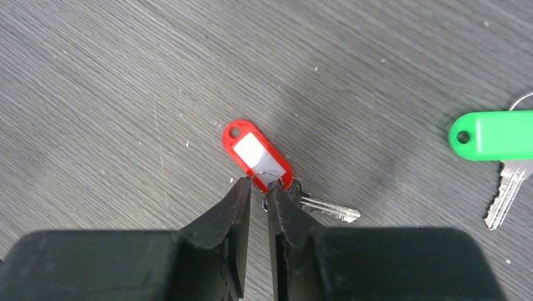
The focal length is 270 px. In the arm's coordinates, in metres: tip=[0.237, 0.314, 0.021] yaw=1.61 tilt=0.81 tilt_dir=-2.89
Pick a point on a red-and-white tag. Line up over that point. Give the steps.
Red-and-white tag: pixel (252, 152)
Spot straight below the gripper: (260, 184)
Offset right in the picture ~ -0.003 m
Offset up in the picture ~ 0.019 m
Picture right, in the arm's axes = (cos(yaw), sin(yaw)) = (cos(1.61), sin(1.61)) = (-0.039, 0.999)
Picture up, in the arm's axes = (-sin(yaw), cos(yaw)) = (-0.999, -0.039)
Move = offset right * picture right + offset up * picture up = -0.003 * (-0.039, 0.999) + 0.019 * (-0.999, -0.039) = (-0.019, -0.004) m
Goal = tip + move = (0.237, 0.314) + (-0.019, -0.004) = (0.218, 0.310) m
Length of the move = sqrt((-0.019)**2 + (-0.004)**2) = 0.019 m
Already lined up (within 0.02 m)? 0.019 < 0.02, so yes
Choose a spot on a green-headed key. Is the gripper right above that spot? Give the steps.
Green-headed key: pixel (491, 135)
Spot straight below the gripper: (260, 184)
Offset right in the picture ~ 0.109 m
Offset up in the picture ~ 0.029 m
Picture right, in the arm's axes = (cos(yaw), sin(yaw)) = (cos(1.61), sin(1.61)) = (-0.039, 0.999)
Picture up, in the arm's axes = (-sin(yaw), cos(yaw)) = (-0.999, -0.039)
Move = offset right * picture right + offset up * picture up = 0.109 * (-0.039, 0.999) + 0.029 * (-0.999, -0.039) = (-0.033, 0.108) m
Goal = tip + move = (0.237, 0.314) + (-0.033, 0.108) = (0.204, 0.422) m
Length of the move = sqrt((-0.033)**2 + 0.108**2) = 0.113 m
Lined up (within 0.02 m)? 0.113 >= 0.02, so no
